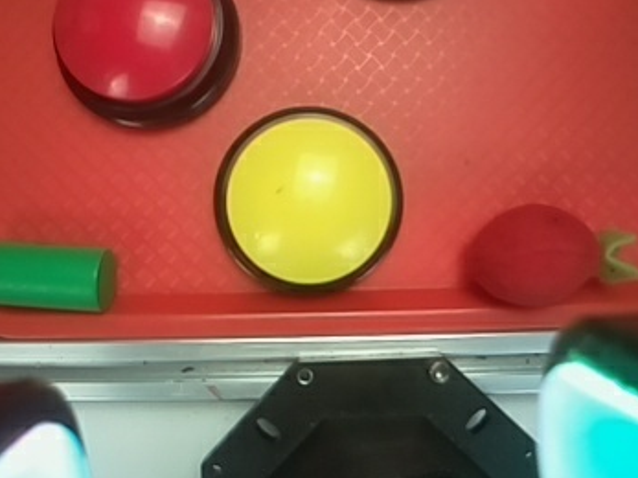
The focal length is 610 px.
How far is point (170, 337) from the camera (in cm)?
27.4
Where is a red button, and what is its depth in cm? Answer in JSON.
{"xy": [135, 10], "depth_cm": 25.2}
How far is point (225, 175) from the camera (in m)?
0.27
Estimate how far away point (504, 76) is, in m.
0.29
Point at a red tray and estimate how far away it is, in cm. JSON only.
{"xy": [583, 83], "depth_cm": 29.4}
